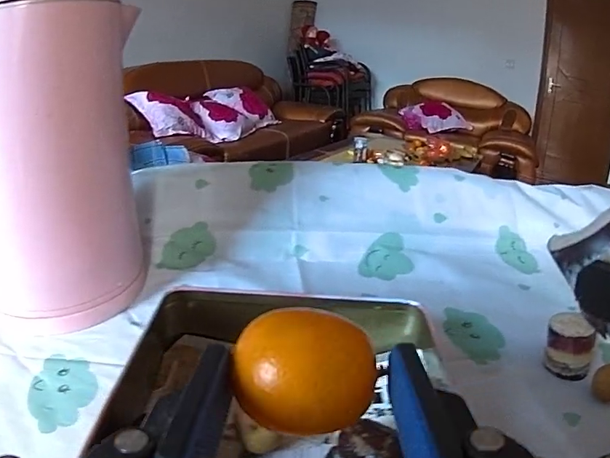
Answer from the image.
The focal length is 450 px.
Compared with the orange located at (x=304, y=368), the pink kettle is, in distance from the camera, farther.
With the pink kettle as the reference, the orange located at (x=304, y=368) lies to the right in the picture.
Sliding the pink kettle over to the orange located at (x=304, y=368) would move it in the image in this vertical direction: down.
